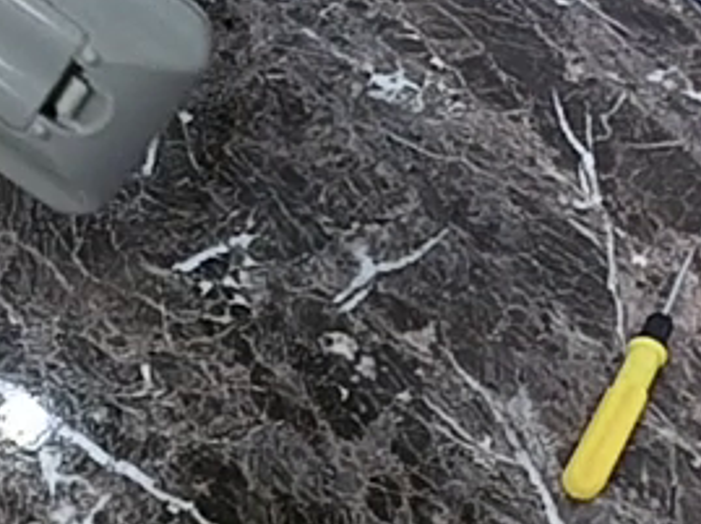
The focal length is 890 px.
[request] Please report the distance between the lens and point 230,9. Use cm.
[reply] About 48.6 cm
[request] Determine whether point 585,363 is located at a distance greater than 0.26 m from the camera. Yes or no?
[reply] Yes
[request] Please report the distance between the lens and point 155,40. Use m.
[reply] About 0.157 m
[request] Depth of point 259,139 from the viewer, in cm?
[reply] About 43.6 cm
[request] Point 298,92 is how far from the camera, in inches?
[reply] About 18.0 in
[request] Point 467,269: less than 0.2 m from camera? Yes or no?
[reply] No
